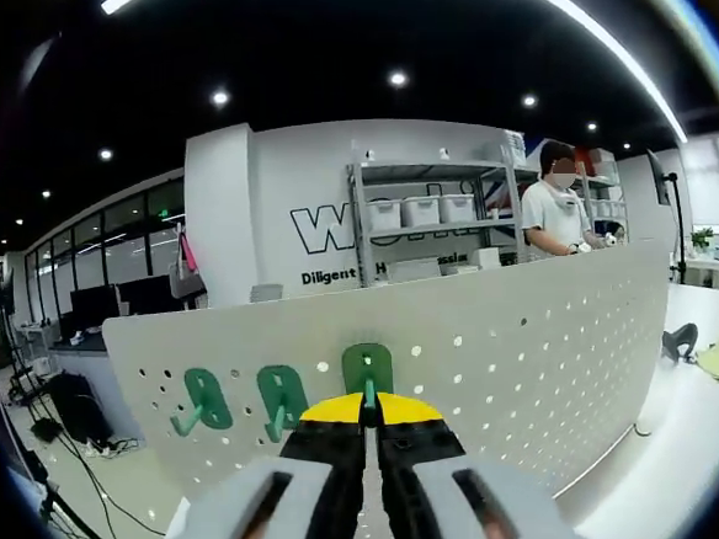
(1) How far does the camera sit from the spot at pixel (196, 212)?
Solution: About 210 cm.
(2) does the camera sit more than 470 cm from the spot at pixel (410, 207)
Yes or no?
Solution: No.
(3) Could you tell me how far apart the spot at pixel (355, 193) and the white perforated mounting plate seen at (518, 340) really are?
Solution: About 248 cm.
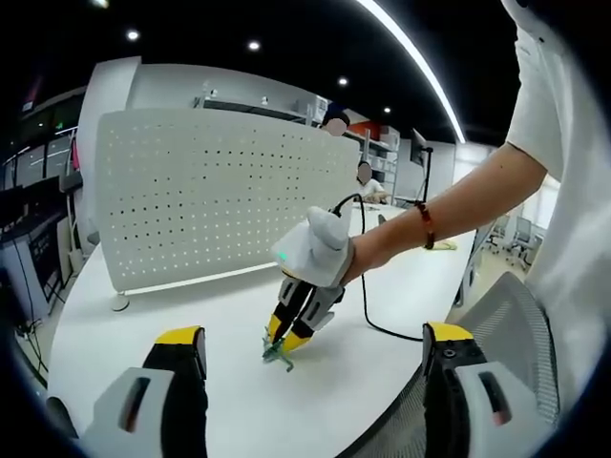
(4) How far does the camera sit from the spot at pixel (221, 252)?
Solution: About 42 cm.
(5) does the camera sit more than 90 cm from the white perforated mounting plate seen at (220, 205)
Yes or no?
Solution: No.
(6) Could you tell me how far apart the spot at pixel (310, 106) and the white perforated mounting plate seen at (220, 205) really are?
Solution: About 271 cm.
